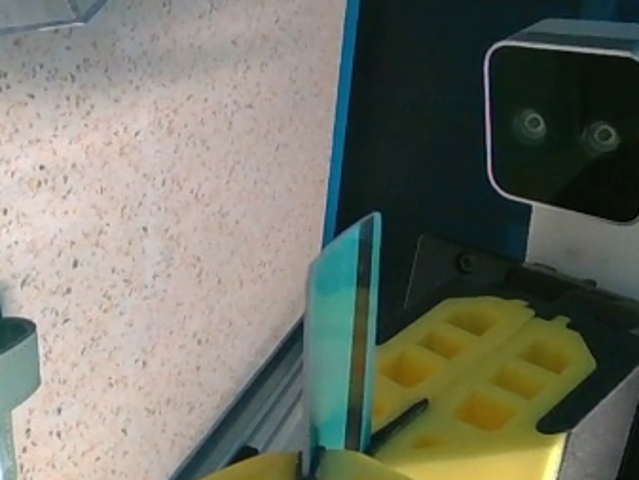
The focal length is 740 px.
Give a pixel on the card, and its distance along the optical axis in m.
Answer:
(344, 348), 0.112 m

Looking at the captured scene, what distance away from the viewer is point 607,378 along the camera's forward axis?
0.151m

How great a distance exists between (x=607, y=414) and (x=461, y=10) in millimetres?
502

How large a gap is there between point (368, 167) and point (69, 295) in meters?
0.423

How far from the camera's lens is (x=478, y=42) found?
60.1cm

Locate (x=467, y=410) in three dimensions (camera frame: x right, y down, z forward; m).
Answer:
(0.029, 0.033, 0.146)

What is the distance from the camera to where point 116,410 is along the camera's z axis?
324 millimetres

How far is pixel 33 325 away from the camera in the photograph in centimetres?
23.5

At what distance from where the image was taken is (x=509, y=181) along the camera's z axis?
0.192m

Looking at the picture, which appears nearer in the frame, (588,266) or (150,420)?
(588,266)

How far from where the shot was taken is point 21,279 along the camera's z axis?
9.52 inches

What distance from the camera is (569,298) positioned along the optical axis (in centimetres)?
18.0

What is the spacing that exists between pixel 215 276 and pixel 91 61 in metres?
0.172

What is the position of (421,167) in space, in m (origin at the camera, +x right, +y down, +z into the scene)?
(0.089, -0.063, 0.648)

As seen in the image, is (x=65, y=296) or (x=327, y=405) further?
(x=65, y=296)

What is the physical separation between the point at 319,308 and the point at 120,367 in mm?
236

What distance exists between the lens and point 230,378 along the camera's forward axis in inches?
18.13

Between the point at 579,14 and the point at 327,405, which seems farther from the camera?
the point at 579,14
